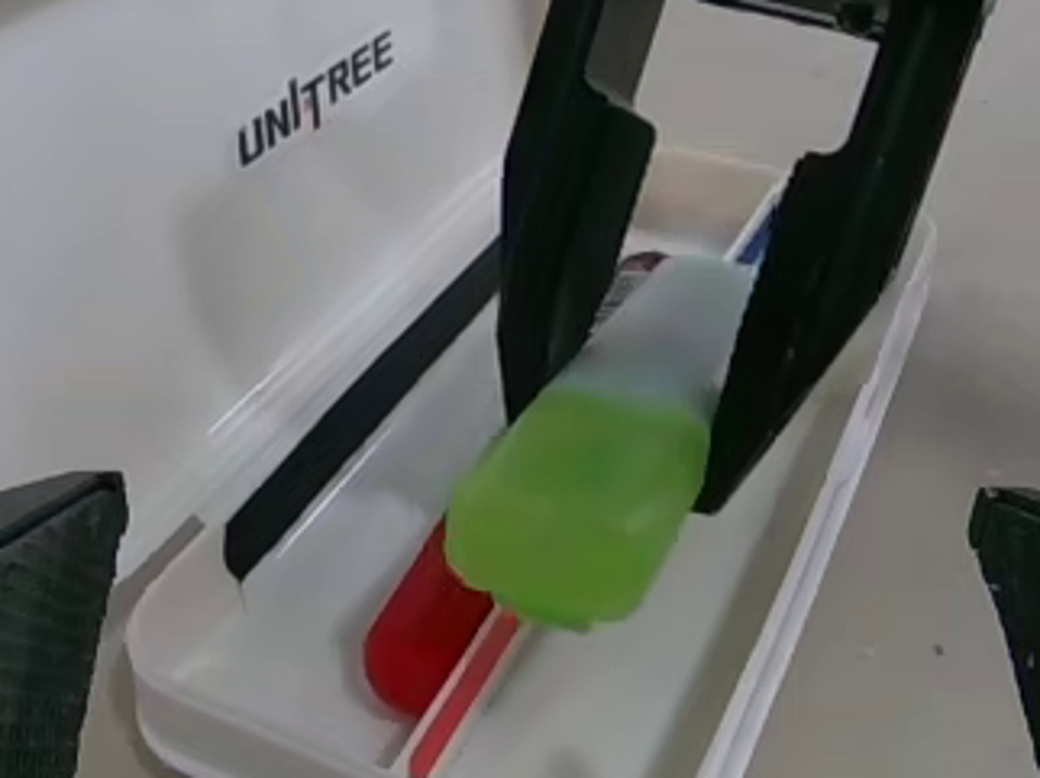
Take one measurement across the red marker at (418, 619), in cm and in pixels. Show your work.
Physical size ≈ 1.4 cm
Endpoints: (389, 600), (466, 649)
Size in the image = √((466 - 389)² + (649 - 600)²) = 91 px
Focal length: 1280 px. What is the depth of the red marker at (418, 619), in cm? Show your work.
Distance = focal length × physical size / size in the image = 1280 × 1.4 / 91 = 19.7 cm
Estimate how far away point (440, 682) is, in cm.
18.5
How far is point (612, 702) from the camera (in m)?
0.190
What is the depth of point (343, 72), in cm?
23.6
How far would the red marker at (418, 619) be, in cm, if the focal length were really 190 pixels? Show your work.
Distance = focal length × physical size / size in the image = 190 × 1.4 / 91 = 2.9 cm
